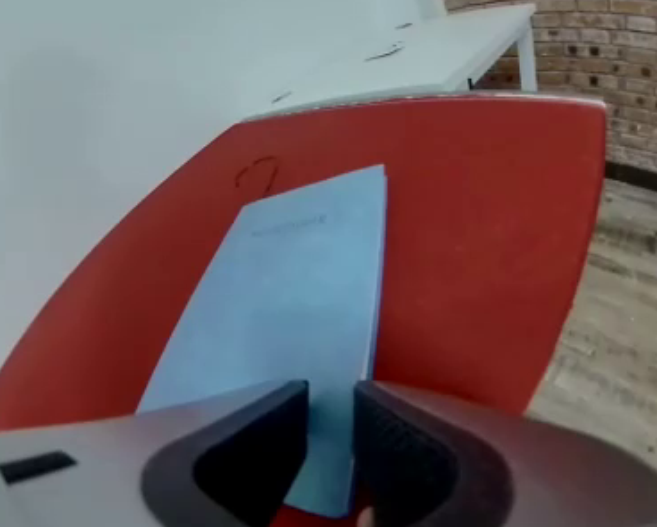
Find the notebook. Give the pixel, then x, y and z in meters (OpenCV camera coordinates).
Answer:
(282, 295), at (-0.026, 0.019, 0.153)

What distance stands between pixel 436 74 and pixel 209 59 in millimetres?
617

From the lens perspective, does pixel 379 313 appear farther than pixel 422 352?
Yes

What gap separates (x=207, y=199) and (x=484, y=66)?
52.6 centimetres

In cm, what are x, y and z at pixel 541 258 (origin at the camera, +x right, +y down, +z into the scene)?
(11.0, -0.2, 11.9)

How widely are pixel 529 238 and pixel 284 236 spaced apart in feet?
0.49

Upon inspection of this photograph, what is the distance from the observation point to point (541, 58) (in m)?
0.75

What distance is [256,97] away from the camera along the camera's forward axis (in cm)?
71.0

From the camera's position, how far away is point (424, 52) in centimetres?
43.7

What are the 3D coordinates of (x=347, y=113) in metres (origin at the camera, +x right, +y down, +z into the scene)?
(0.028, -0.218, 0.358)

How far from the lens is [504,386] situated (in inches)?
3.75

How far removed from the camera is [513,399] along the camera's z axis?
3.58 inches

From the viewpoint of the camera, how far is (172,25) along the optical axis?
0.49 m

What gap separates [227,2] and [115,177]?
0.58 meters

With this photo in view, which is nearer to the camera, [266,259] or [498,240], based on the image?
[498,240]

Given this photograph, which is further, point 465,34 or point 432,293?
point 465,34

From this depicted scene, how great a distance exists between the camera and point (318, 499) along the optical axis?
0.10 metres

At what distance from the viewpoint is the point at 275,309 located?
0.15 meters
